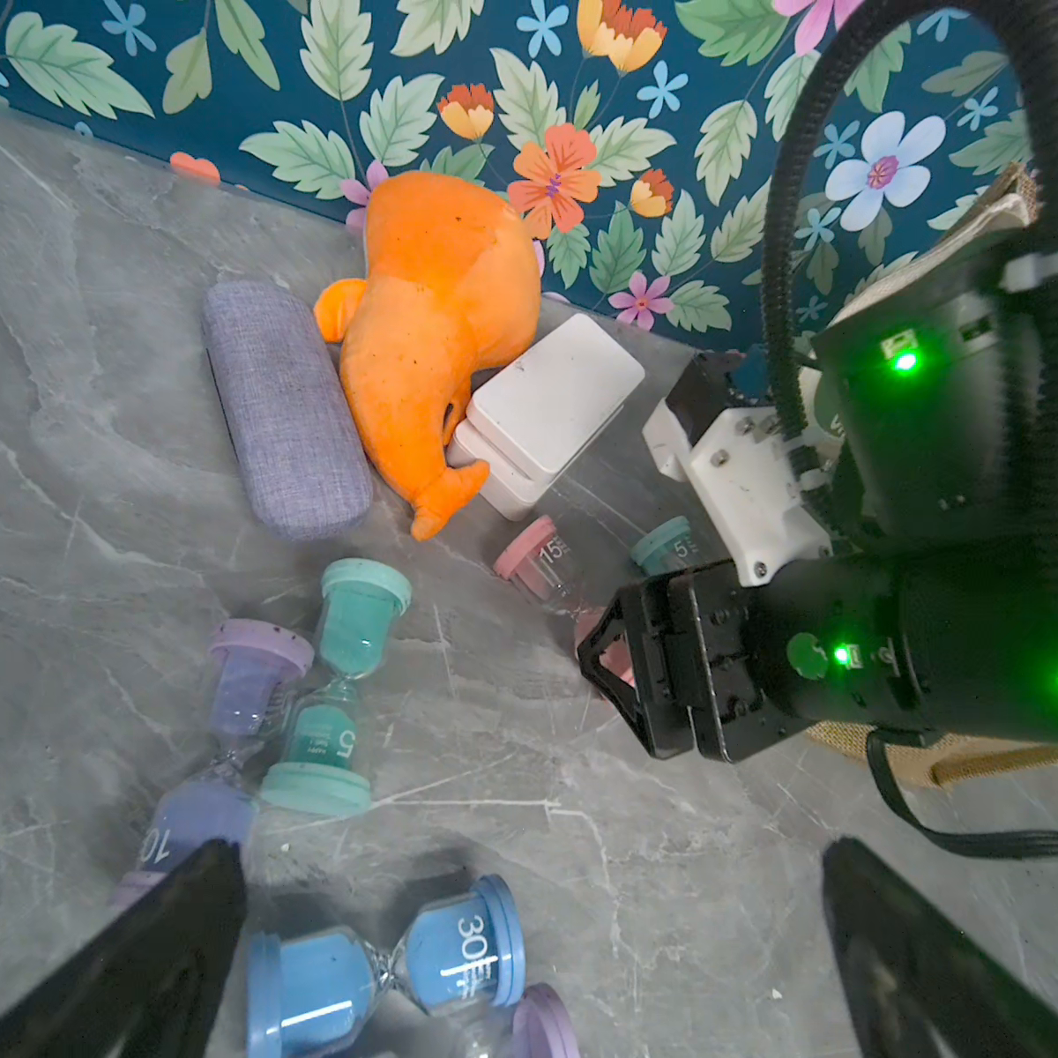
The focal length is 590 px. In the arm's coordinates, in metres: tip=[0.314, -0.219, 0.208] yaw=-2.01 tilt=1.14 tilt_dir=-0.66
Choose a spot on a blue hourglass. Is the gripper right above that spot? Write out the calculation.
Blue hourglass: at (384, 962)
Spot straight below the gripper: (349, 936)
Gap right in the image ≈ 0.016 m
Gap up in the image ≈ -0.008 m
Image right, in the arm's axes = (cos(yaw), sin(yaw)) = (cos(-2.01), sin(-2.01)) = (-0.425, -0.905)
Image up, in the arm's axes = (-sin(yaw), cos(yaw)) = (0.905, -0.425)
Move = gap right · image right + gap up · image up = 0.016 · (-0.425, -0.905) + (-0.008) · (0.905, -0.425) = (-0.014, -0.011) m
Target = tip + move = (0.314, -0.219) + (-0.014, -0.011) = (0.300, -0.230) m
Distance to move = √((-0.014)² + (-0.011)²) = 0.018 m
Lined up (within 0.02 m)? 0.018 < 0.02, so yes
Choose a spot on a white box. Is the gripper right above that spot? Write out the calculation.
White box: at (549, 405)
Spot straight below the gripper: (349, 936)
Gap right in the image ≈ 0.067 m
Gap up in the image ≈ 0.257 m
Image right, in the arm's axes = (cos(yaw), sin(yaw)) = (cos(-2.01), sin(-2.01)) = (-0.425, -0.905)
Image up, in the arm's axes = (-sin(yaw), cos(yaw)) = (0.905, -0.425)
Move = gap right · image right + gap up · image up = 0.067 · (-0.425, -0.905) + 0.257 · (0.905, -0.425) = (0.204, -0.170) m
Target = tip + move = (0.314, -0.219) + (0.204, -0.170) = (0.518, -0.389) m
Distance to move = √(0.204² + (-0.170)²) = 0.266 m
Lined up (within 0.02 m)? 0.266 ≥ 0.02, so no
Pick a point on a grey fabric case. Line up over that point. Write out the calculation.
Grey fabric case: at (284, 413)
Spot straight below the gripper: (349, 936)
Gap right in the image ≈ -0.073 m
Gap up in the image ≈ 0.208 m
Image right, in the arm's axes = (cos(yaw), sin(yaw)) = (cos(-2.01), sin(-2.01)) = (-0.425, -0.905)
Image up, in the arm's axes = (-sin(yaw), cos(yaw)) = (0.905, -0.425)
Move = gap right · image right + gap up · image up = -0.073 · (-0.425, -0.905) + 0.208 · (0.905, -0.425) = (0.219, -0.022) m
Target = tip + move = (0.314, -0.219) + (0.219, -0.022) = (0.533, -0.241) m
Distance to move = √(0.219² + (-0.022)²) = 0.220 m
Lined up to begin with (within 0.02 m)? 0.220 ≥ 0.02, so no
